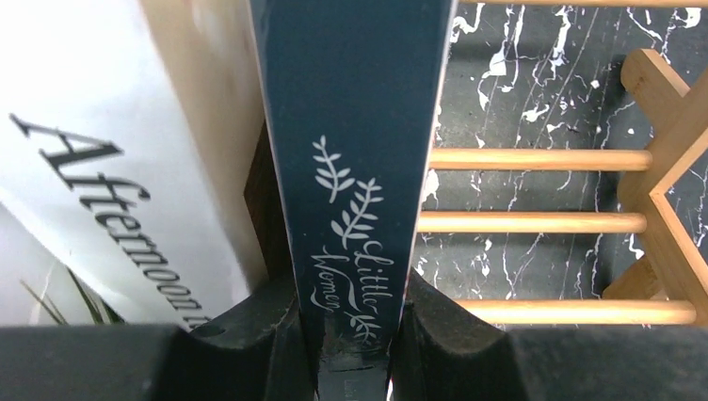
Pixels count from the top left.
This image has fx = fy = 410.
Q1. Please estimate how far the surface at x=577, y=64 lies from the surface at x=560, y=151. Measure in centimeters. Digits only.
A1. 8.7

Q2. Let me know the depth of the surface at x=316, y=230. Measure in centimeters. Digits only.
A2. 7.0

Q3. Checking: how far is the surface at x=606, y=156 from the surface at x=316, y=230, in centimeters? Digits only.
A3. 28.3

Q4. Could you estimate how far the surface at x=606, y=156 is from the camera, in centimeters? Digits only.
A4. 28.2

